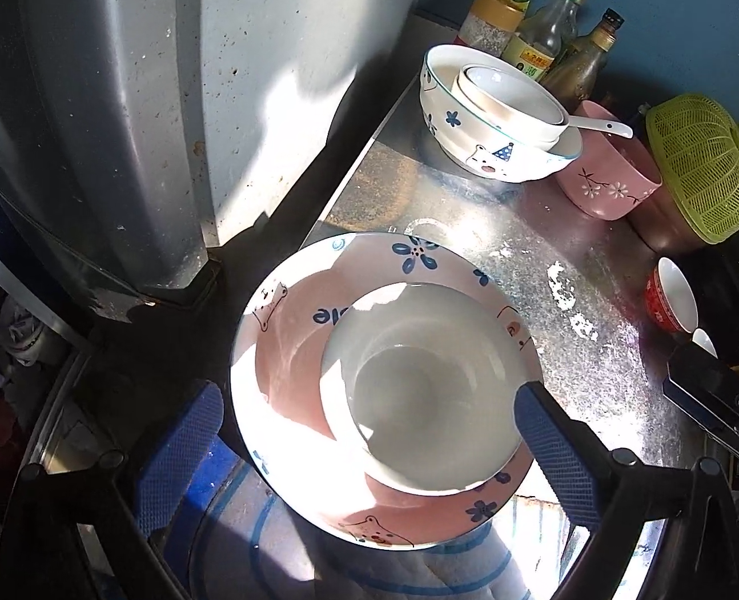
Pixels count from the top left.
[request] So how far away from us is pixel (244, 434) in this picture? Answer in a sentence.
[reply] The distance from the camera to pixel (244, 434) is 14.1cm.
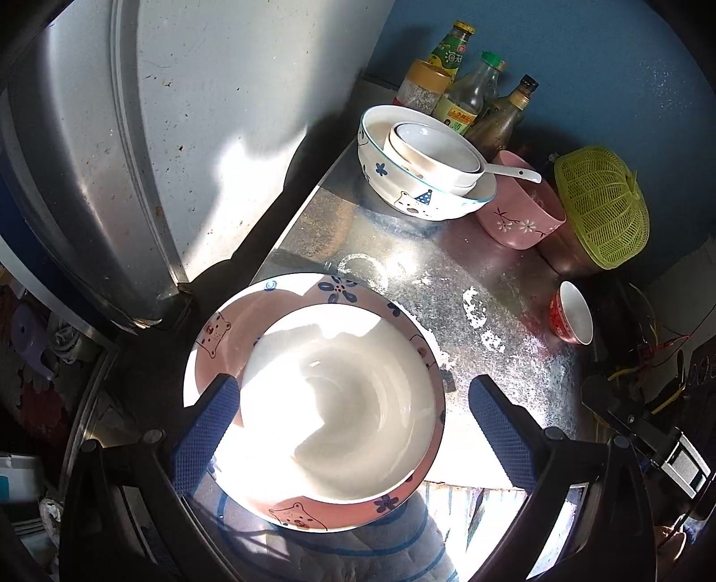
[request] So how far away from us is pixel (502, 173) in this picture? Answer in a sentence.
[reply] The distance from the camera to pixel (502, 173) is 31.7cm.
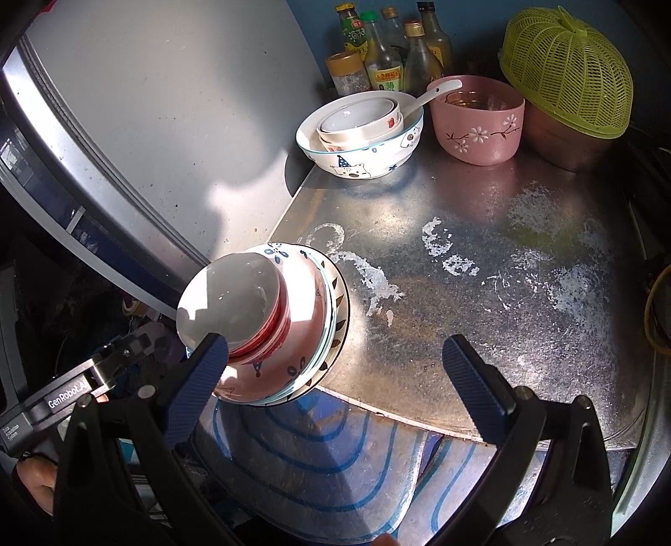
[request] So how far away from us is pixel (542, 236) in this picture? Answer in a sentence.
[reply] The distance from the camera to pixel (542, 236) is 24.0cm.
